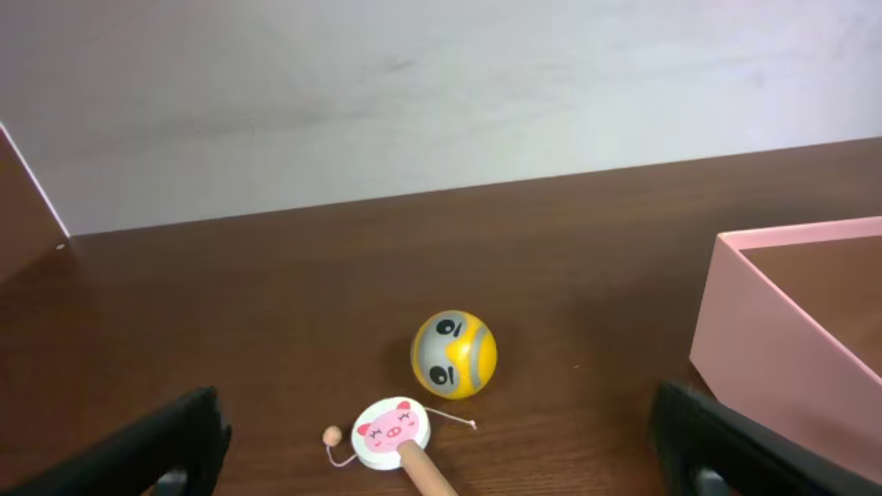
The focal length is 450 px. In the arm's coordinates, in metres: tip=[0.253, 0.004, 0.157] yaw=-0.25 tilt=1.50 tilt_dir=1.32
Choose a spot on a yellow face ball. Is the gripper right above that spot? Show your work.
Yellow face ball: at (455, 343)
Going straight down, the gripper lands: below the image
Gap right in the image ≈ -0.004 m
Gap up in the image ≈ 0.149 m
Image right, in the arm's axes = (cos(yaw), sin(yaw)) = (cos(-0.25), sin(-0.25)) = (0.969, -0.247)
Image up, in the arm's axes = (-sin(yaw), cos(yaw)) = (0.247, 0.969)
Move = gap right × image right + gap up × image up = -0.004 × (0.969, -0.247) + 0.149 × (0.247, 0.969) = (0.033, 0.145) m
Goal = tip + move = (0.253, 0.004) + (0.033, 0.145) = (0.286, 0.149) m
Length of the move = √(0.033² + 0.145²) = 0.149 m
Lined up (within 0.02 m)? 0.149 ≥ 0.02, so no
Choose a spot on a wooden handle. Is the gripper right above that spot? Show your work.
Wooden handle: at (421, 474)
Going straight down, the gripper lands: below the image
Gap right in the image ≈ -0.030 m
Gap up in the image ≈ 0.089 m
Image right, in the arm's axes = (cos(yaw), sin(yaw)) = (cos(-0.25), sin(-0.25)) = (0.969, -0.247)
Image up, in the arm's axes = (-sin(yaw), cos(yaw)) = (0.247, 0.969)
Move = gap right × image right + gap up × image up = -0.030 × (0.969, -0.247) + 0.089 × (0.247, 0.969) = (-0.007, 0.094) m
Goal = tip + move = (0.253, 0.004) + (-0.007, 0.094) = (0.246, 0.098) m
Length of the move = √((-0.007)² + 0.094²) = 0.094 m
Lined up (within 0.02 m)? 0.094 ≥ 0.02, so no
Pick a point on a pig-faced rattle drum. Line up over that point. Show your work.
Pig-faced rattle drum: at (390, 433)
Going straight down, the gripper lands: below the image
Gap right in the image ≈ -0.050 m
Gap up in the image ≈ 0.119 m
Image right, in the arm's axes = (cos(yaw), sin(yaw)) = (cos(-0.25), sin(-0.25)) = (0.969, -0.247)
Image up, in the arm's axes = (-sin(yaw), cos(yaw)) = (0.247, 0.969)
Move = gap right × image right + gap up × image up = -0.050 × (0.969, -0.247) + 0.119 × (0.247, 0.969) = (-0.019, 0.128) m
Goal = tip + move = (0.253, 0.004) + (-0.019, 0.128) = (0.234, 0.132) m
Length of the move = √((-0.019)² + 0.128²) = 0.129 m
Already lined up (within 0.02 m)? 0.129 ≥ 0.02, so no
